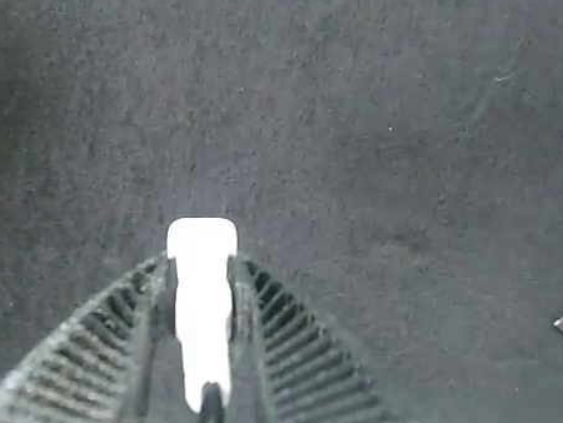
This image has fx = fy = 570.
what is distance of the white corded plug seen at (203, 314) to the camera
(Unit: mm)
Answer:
119 mm
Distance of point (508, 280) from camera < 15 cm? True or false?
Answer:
false
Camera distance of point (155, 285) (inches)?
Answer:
4.5 in
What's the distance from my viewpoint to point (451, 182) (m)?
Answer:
0.197 m
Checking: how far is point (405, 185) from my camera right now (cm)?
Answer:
19.6 cm
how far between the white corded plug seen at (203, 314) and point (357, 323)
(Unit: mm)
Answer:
99 mm
